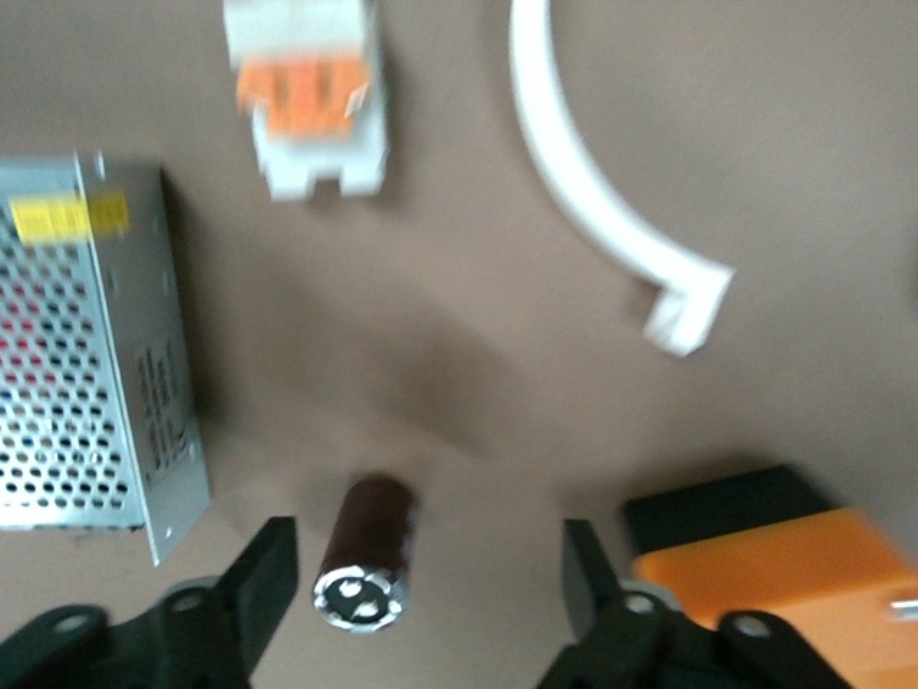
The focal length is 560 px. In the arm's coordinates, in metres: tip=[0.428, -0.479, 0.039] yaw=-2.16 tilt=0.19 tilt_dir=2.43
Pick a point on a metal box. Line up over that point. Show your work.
Metal box: at (86, 345)
Where the gripper would land: (438, 481)
Offset right in the picture ≈ -0.096 m
Offset up in the picture ≈ 0.066 m
Picture right, in the arm's axes = (cos(yaw), sin(yaw)) = (cos(-2.16), sin(-2.16)) = (-0.556, -0.831)
Picture up, in the arm's axes = (-sin(yaw), cos(yaw)) = (0.831, -0.556)
Move = offset right × picture right + offset up × picture up = -0.096 × (-0.556, -0.831) + 0.066 × (0.831, -0.556) = (0.108, 0.043) m
New position = tip + move = (0.428, -0.479) + (0.108, 0.043) = (0.536, -0.436) m
Length of the move = √(0.108² + 0.043²) = 0.116 m
Lined up already (within 0.02 m)? 0.116 ≥ 0.02, so no
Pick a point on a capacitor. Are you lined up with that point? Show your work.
Capacitor: at (366, 553)
Where the gripper would land: (438, 481)
Offset right in the picture ≈ -0.019 m
Offset up in the picture ≈ 0.002 m
Picture right, in the arm's axes = (cos(yaw), sin(yaw)) = (cos(-2.16), sin(-2.16)) = (-0.556, -0.831)
Picture up, in the arm's axes = (-sin(yaw), cos(yaw)) = (0.831, -0.556)
Move = offset right × picture right + offset up × picture up = -0.019 × (-0.556, -0.831) + 0.002 × (0.831, -0.556) = (0.012, 0.015) m
New position = tip + move = (0.428, -0.479) + (0.012, 0.015) = (0.440, -0.464) m
Length of the move = √(0.012² + 0.015²) = 0.019 m
Lined up (within 0.02 m)? 0.019 < 0.02, so yes
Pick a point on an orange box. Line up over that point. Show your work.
Orange box: at (782, 553)
Where the gripper would land: (438, 481)
Offset right in the picture ≈ 0.110 m
Offset up in the picture ≈ -0.006 m
Picture right, in the arm's axes = (cos(yaw), sin(yaw)) = (cos(-2.16), sin(-2.16)) = (-0.556, -0.831)
Picture up, in the arm's axes = (-sin(yaw), cos(yaw)) = (0.831, -0.556)
Move = offset right × picture right + offset up × picture up = 0.110 × (-0.556, -0.831) + (-0.006) × (0.831, -0.556) = (-0.066, -0.088) m
New position = tip + move = (0.428, -0.479) + (-0.066, -0.088) = (0.362, -0.567) m
Length of the move = √((-0.066)² + (-0.088)²) = 0.110 m
Lined up already (within 0.02 m)? 0.110 ≥ 0.02, so no
